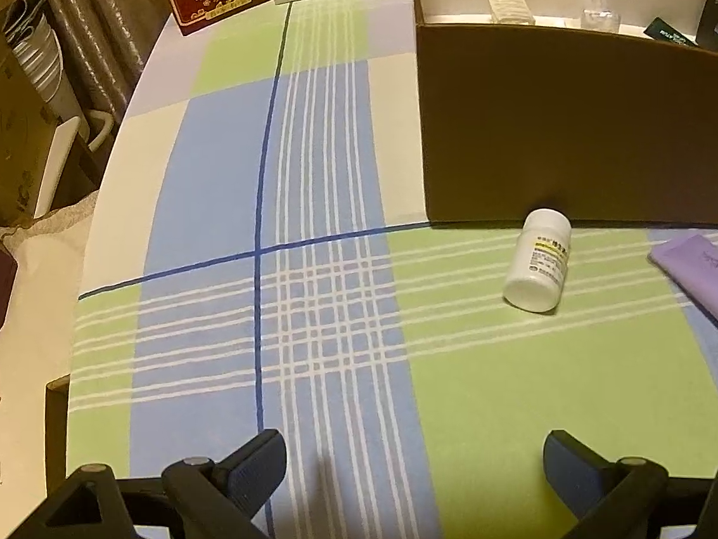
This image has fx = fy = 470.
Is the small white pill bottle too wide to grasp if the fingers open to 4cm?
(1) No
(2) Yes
1

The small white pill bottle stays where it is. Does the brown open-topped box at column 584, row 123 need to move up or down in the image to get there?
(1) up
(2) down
2

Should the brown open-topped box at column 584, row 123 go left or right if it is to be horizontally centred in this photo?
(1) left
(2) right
1

